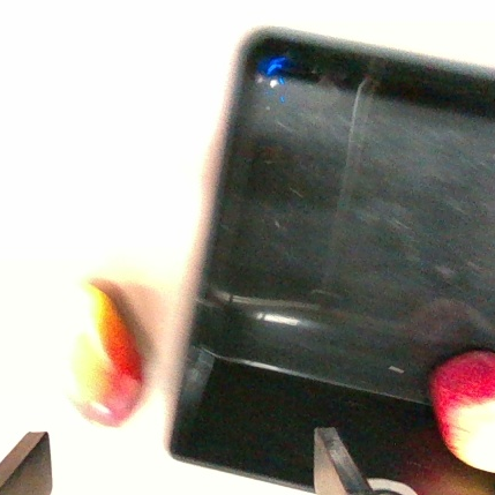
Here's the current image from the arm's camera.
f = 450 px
Q1. Swinging the camera right or left: which one points it more at the elongated red-yellow fruit seen at (105, 352)?
A1. left

Q2. Compared with panning right, does panning the camera left carry less or more chance of the elongated red-yellow fruit seen at (105, 352) blocking the middle of the view?
A2. more

